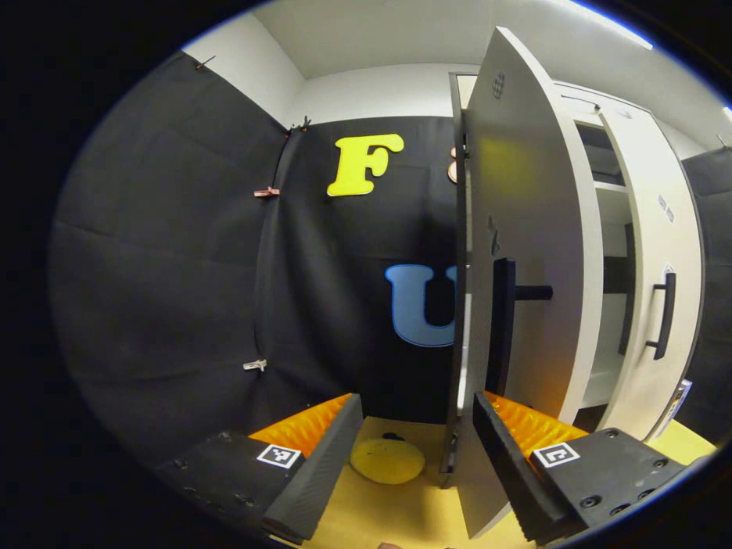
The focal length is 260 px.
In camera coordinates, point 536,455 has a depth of 5.2 centimeters.
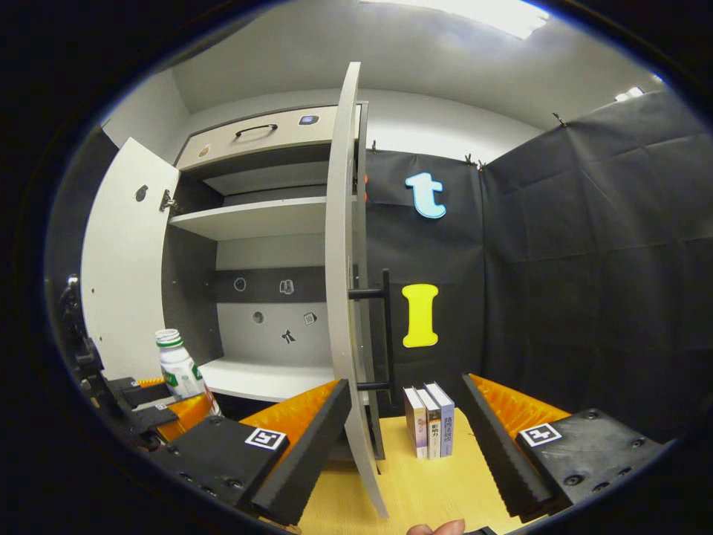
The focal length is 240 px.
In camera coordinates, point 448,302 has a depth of 102.7 centimeters.
